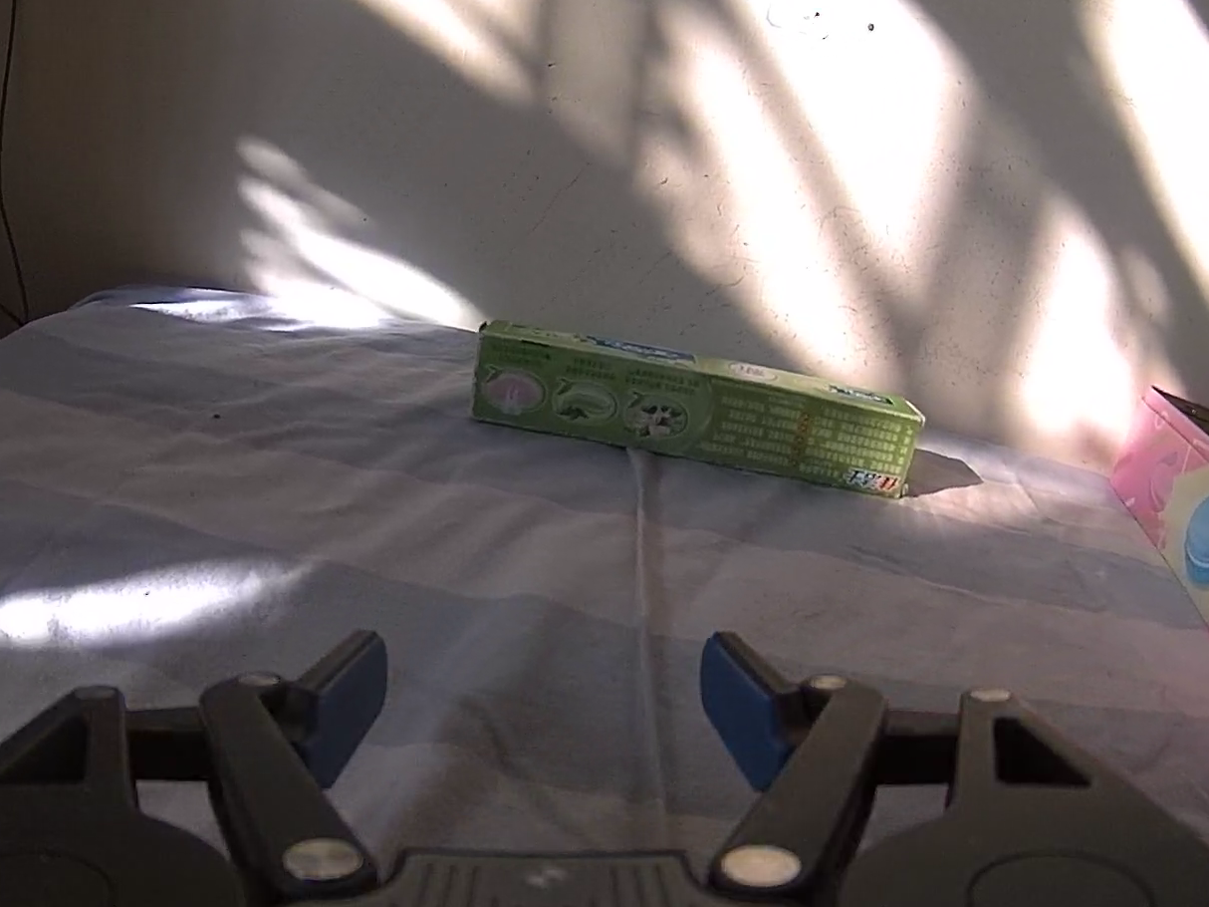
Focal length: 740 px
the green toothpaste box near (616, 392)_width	4.3cm
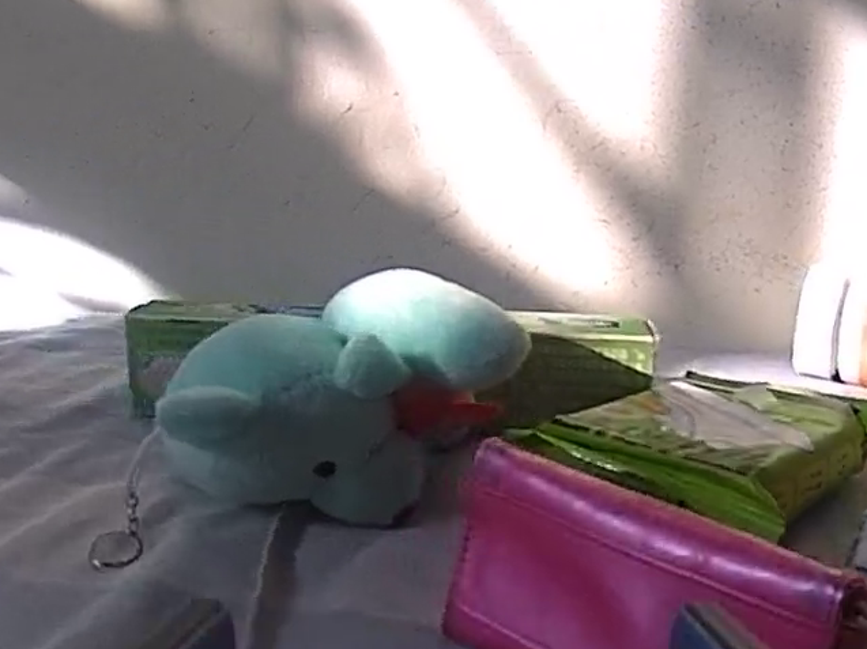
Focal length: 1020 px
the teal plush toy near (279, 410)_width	7.0cm
